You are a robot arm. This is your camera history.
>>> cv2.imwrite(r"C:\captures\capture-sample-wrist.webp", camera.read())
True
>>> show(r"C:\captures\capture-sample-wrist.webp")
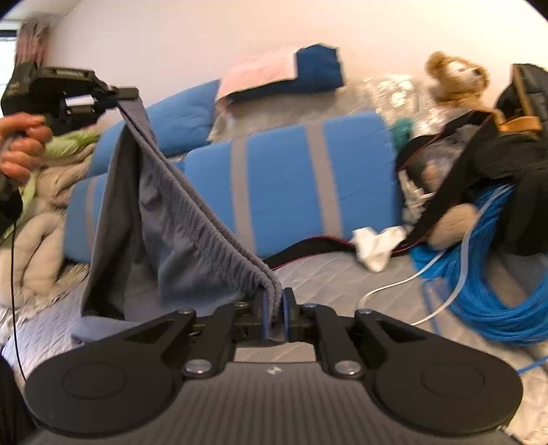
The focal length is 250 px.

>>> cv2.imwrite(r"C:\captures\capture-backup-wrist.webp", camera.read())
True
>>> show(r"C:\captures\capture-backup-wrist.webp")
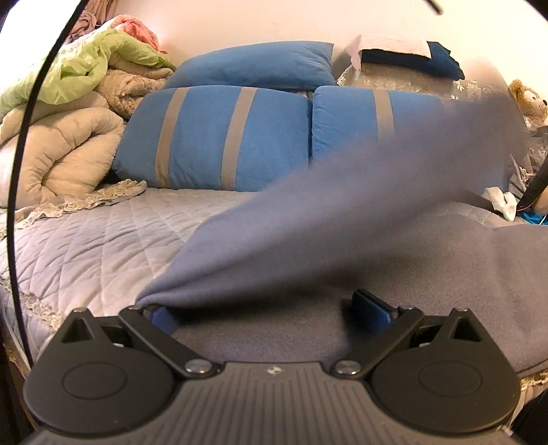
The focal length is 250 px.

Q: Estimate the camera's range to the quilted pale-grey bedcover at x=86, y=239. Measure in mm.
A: 246
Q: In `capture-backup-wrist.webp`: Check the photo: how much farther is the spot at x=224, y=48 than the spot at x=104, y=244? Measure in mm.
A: 587
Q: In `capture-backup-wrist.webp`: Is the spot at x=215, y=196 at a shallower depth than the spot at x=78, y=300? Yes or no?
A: no
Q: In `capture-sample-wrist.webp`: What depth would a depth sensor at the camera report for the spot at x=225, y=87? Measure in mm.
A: 651
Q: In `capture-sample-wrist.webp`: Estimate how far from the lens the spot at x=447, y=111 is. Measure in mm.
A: 494
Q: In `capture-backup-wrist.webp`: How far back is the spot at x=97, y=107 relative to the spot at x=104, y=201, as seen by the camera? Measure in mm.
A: 74
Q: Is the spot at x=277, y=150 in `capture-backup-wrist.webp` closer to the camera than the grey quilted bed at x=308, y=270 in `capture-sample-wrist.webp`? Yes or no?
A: no
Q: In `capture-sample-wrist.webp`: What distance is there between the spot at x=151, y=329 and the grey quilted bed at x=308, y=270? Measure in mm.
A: 465
